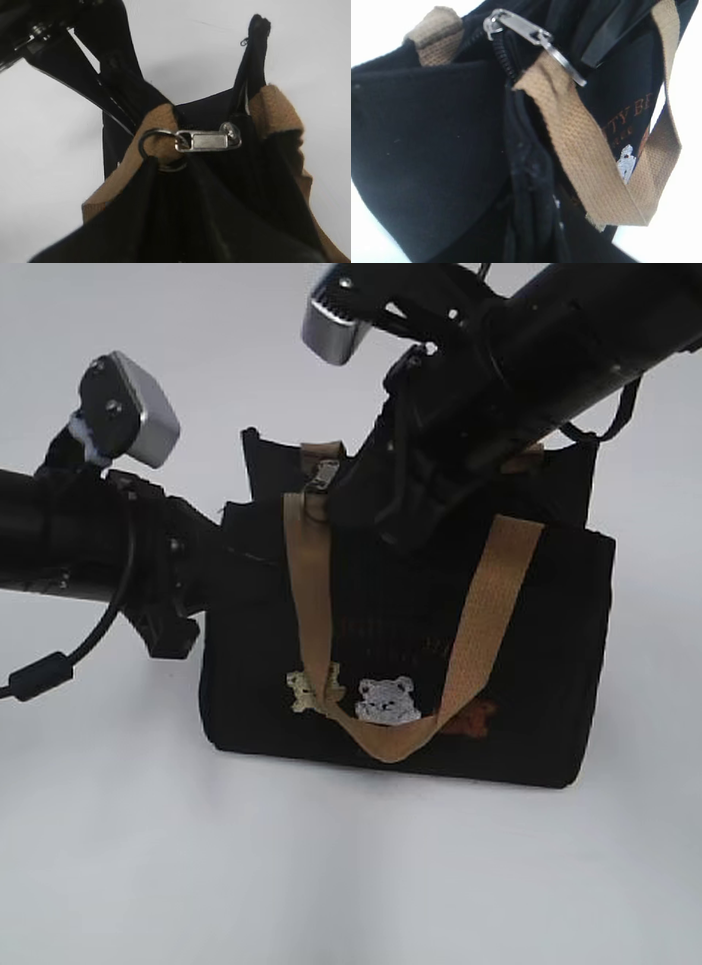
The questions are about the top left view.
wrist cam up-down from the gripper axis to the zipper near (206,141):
Up by 19 mm.
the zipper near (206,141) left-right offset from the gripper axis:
Right by 14 mm.
